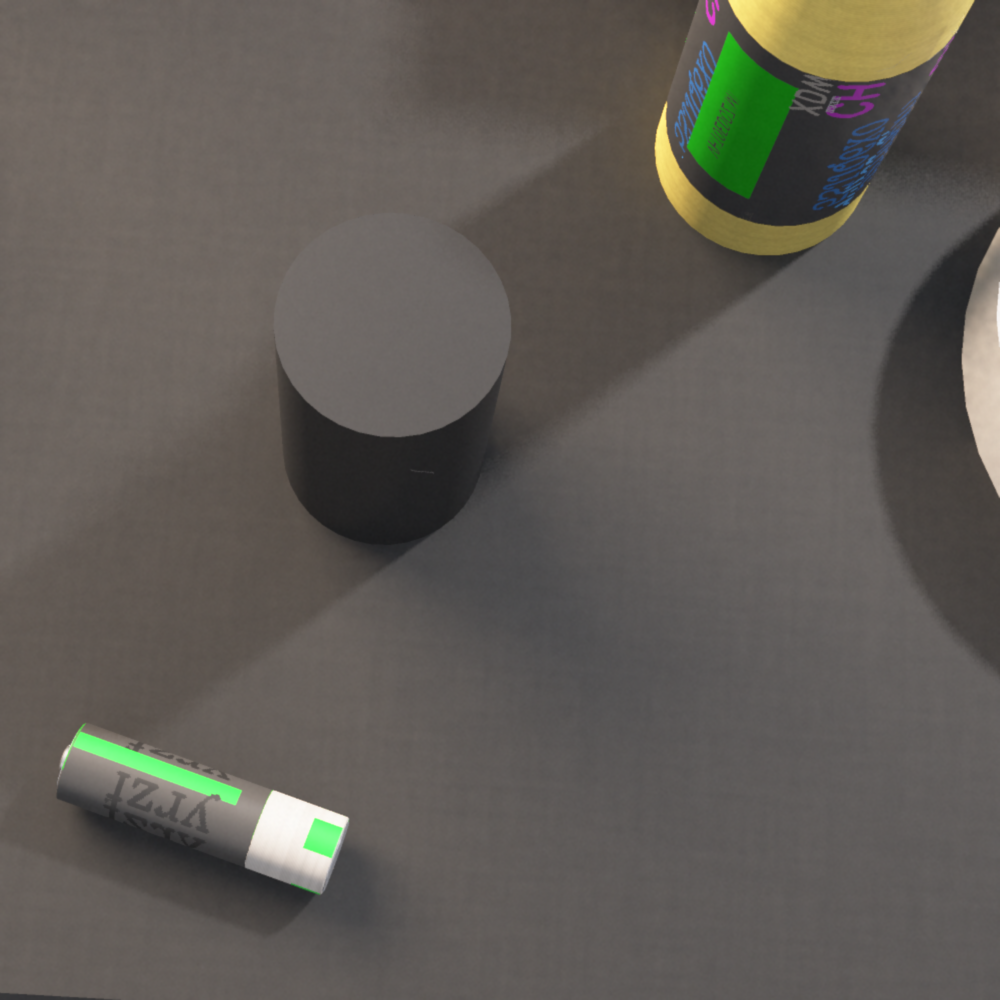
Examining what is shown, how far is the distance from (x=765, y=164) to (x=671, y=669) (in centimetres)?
9.4

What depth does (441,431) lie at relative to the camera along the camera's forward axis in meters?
0.36

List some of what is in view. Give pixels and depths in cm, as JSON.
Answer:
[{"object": "battery", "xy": [201, 807], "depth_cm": 38.9}]

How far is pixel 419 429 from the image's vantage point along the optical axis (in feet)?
1.16

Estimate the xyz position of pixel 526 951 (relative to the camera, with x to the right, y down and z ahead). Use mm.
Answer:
(5, 81, 401)

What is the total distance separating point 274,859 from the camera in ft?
1.28

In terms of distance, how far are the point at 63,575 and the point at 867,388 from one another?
0.16 metres

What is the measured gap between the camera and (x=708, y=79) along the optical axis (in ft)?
1.29

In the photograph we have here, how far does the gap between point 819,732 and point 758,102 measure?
4.59 inches

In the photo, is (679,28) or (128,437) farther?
(679,28)

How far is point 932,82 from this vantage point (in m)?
0.45

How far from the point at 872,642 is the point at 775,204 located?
0.08 m

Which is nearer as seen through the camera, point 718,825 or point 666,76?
point 718,825

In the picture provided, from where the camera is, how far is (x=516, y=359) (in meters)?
0.43

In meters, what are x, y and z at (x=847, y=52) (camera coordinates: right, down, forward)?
(0.055, -0.071, 0.357)

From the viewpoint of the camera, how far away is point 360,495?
0.39 m

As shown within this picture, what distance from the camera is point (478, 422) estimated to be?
0.37m
